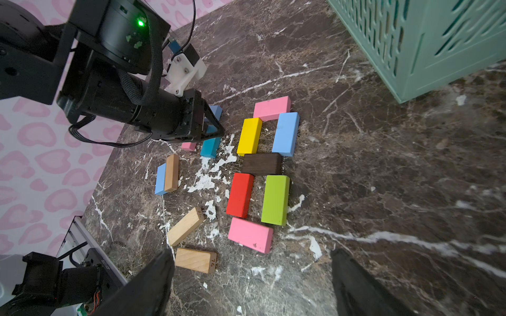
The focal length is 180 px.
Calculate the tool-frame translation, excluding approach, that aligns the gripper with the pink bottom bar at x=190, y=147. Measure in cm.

To center the pink bottom bar at x=190, y=147 on the tool axis, the gripper moves 12.9 centimeters left and 5.8 centimeters down.

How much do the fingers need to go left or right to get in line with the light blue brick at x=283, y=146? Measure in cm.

Measured left/right from the fingertips, the light blue brick at x=283, y=146 sits 4.5 centimeters right.

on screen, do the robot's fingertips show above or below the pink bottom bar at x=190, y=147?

The robot's fingertips appear below the pink bottom bar at x=190, y=147 in the photo.

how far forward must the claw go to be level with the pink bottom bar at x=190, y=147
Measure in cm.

In the pointing direction, the distance still to close between the jaws and the pink bottom bar at x=190, y=147 is 27.8 centimeters.

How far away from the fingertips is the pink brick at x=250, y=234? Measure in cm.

Right now, the pink brick at x=250, y=234 is 14.8 centimeters from the gripper tips.

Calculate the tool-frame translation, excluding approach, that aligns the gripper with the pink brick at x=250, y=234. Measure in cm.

The alignment correction needed for the pink brick at x=250, y=234 in the gripper's frame is 0.2 centimeters left and 10.2 centimeters down.

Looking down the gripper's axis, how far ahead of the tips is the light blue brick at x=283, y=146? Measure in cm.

The gripper's remaining advance to be level with the light blue brick at x=283, y=146 is 17.2 centimeters.

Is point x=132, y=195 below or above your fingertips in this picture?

In the picture, point x=132, y=195 is above the fingertips.

